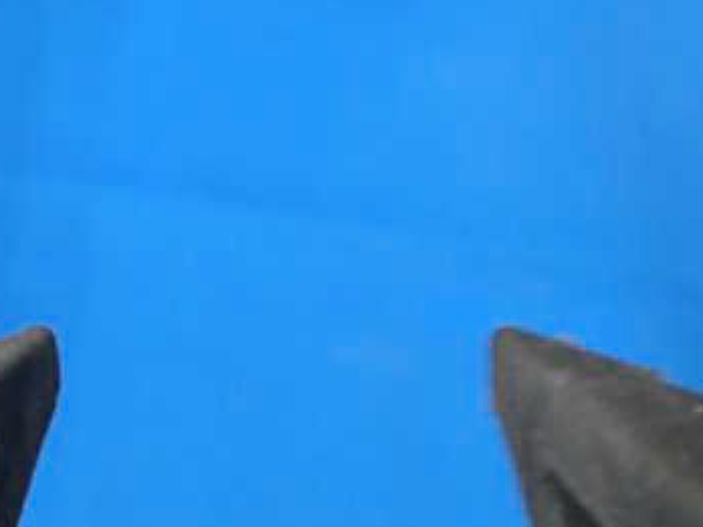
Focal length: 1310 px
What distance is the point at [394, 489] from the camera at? Looks like 18.9 inches.
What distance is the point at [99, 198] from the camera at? Looks like 21.2 inches.
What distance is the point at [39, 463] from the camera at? Looks like 18.3 inches.
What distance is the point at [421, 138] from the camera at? Looks like 23.0 inches.
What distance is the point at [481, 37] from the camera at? Looks like 24.7 inches.
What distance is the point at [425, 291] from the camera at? Looks like 21.1 inches.
